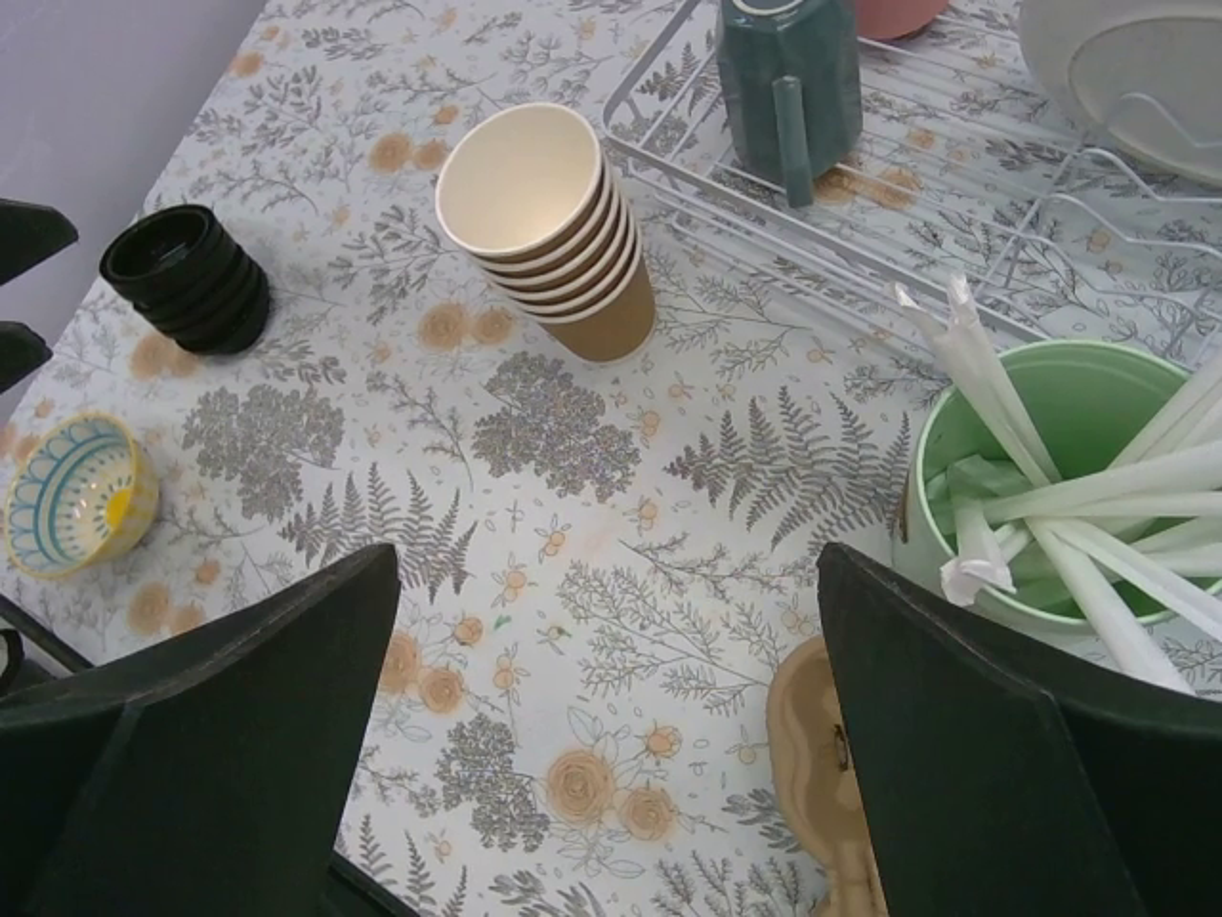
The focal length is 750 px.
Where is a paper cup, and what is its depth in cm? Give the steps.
Pixel: (520, 180)
Edges: (460, 245), (584, 121)
Span in the image = sqrt((584 - 460)**2 + (245 - 121)**2) = 175 px
Physical span ~ 9.1 cm
Distance = focal length * physical span / span in the image = 750 * 9.1 / 175 = 39.0 cm
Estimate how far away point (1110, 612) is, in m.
0.23
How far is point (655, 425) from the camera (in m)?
0.48
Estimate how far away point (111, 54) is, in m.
0.67
